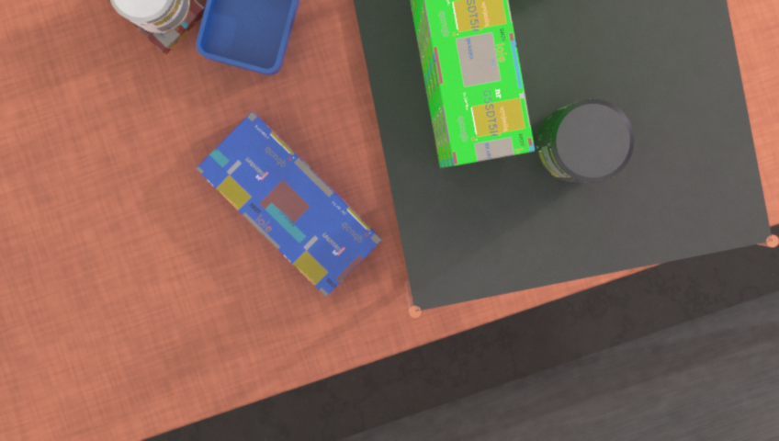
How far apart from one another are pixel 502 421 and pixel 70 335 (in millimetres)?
629

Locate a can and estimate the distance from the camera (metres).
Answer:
(585, 141), 1.138 metres

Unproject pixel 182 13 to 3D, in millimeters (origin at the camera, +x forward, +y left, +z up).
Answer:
(1516, 217, 217)

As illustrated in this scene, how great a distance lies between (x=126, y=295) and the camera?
1.593 m

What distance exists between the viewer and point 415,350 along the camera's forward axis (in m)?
2.233

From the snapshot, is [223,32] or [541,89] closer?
[541,89]

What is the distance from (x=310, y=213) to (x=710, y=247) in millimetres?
468

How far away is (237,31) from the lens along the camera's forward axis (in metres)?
1.580

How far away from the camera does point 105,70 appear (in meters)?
1.585

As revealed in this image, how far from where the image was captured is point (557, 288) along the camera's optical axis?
1.592 meters

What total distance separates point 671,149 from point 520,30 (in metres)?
0.167

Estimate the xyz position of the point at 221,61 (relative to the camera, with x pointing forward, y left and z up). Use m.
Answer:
(1.549, 0.179, 0.170)

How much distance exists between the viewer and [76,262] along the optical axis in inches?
62.66

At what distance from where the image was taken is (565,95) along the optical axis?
1.259m

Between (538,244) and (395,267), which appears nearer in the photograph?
(538,244)

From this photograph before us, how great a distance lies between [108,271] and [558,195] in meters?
0.568

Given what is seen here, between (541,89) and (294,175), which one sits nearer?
(541,89)

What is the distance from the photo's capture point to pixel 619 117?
3.732ft
